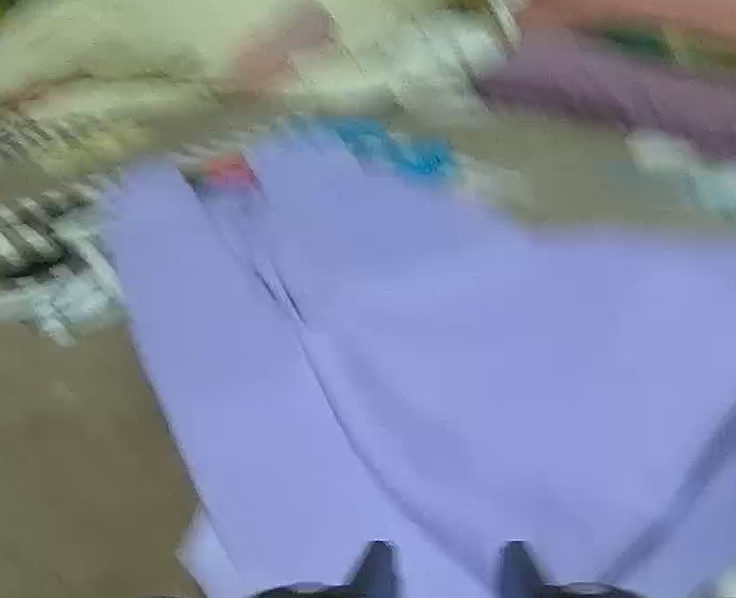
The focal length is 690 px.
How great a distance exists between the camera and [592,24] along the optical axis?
740 mm

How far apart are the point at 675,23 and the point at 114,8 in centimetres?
76.0

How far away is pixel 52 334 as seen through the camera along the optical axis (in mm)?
341

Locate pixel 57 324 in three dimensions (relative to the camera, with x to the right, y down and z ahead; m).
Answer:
(-0.170, 0.009, 0.349)

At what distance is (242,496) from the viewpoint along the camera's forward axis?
0.210 metres

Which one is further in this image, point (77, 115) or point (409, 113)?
point (77, 115)

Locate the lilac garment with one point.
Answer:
[491,360]

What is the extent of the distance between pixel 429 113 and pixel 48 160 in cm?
44.1

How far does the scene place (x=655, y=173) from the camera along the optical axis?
50.9 centimetres

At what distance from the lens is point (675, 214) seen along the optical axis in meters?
0.427

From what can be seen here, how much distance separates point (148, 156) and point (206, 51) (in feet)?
0.807

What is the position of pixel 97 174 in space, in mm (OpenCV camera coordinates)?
(-263, -127, 626)

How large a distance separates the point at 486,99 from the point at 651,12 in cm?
22.8

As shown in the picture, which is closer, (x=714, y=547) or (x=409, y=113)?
(x=714, y=547)

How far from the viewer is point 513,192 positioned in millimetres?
475

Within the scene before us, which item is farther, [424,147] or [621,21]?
[621,21]

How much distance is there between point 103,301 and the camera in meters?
0.367

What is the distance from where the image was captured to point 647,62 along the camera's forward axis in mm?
652
